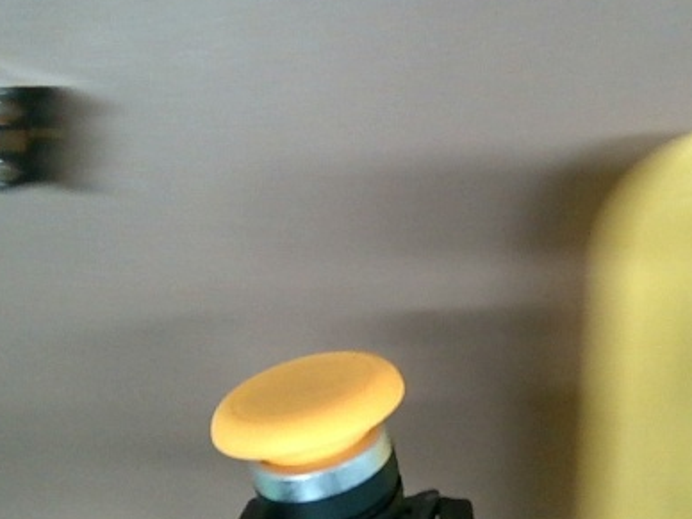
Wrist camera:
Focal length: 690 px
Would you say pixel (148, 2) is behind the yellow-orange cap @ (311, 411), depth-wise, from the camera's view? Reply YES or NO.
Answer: YES
